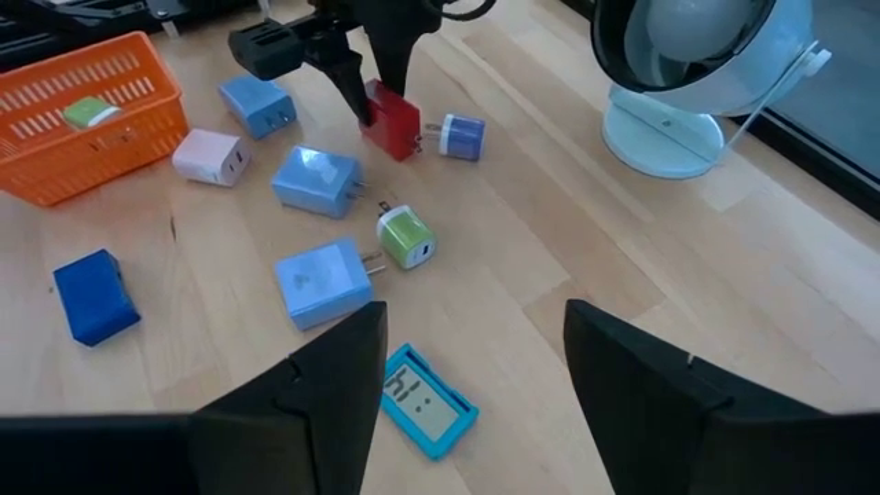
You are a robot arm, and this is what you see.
- which side of the image does the red block at 395,128 need to move toward to line up with the gripper?
= right
- Relative to the gripper's fingertips, which is farther away, the orange tray at 59,160 or the blue block at 99,307?
= orange tray
- Does forward motion of 0.2 m put the gripper's fingertips on the far side of the point level with the red block at 395,128?
= No
- Which way does the red block at 395,128 have to go in the picture to reach the blue block at 99,307? Up or down?
= down
